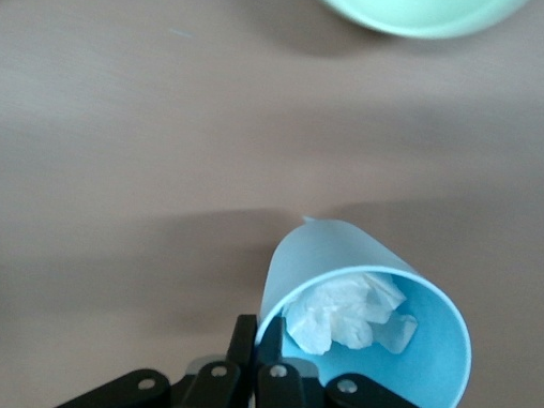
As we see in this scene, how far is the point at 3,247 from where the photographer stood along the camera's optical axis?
0.825ft

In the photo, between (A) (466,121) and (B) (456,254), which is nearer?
(A) (466,121)

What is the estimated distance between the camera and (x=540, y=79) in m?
0.25

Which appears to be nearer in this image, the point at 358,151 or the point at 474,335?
the point at 358,151

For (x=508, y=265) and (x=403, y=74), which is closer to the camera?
(x=403, y=74)

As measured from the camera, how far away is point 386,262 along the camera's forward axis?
14.9 cm

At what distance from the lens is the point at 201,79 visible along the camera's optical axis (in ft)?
0.78

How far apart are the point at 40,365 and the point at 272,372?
0.718 ft

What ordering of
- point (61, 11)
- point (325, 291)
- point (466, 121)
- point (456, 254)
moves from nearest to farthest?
point (325, 291), point (61, 11), point (466, 121), point (456, 254)

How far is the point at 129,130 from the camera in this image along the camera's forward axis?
0.788 ft

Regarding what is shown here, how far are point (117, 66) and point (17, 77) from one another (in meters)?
0.05

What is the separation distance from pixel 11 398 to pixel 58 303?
0.07 meters

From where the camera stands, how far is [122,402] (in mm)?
106

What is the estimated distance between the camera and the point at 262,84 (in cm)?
23.9

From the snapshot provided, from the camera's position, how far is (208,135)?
0.799 feet

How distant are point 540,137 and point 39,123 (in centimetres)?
30.2

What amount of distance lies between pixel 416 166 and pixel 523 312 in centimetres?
13.4

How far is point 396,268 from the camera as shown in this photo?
0.453 ft

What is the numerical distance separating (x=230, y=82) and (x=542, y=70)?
0.622 ft

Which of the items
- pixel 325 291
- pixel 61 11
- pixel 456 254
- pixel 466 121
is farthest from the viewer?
pixel 456 254

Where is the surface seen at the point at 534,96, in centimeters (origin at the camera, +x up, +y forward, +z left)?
(6.6, 24.9, -16.3)

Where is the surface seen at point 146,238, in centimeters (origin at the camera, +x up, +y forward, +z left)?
(-2.1, 25.6, 7.7)

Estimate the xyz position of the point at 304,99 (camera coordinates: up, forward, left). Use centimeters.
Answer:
(6.2, 24.2, -1.9)
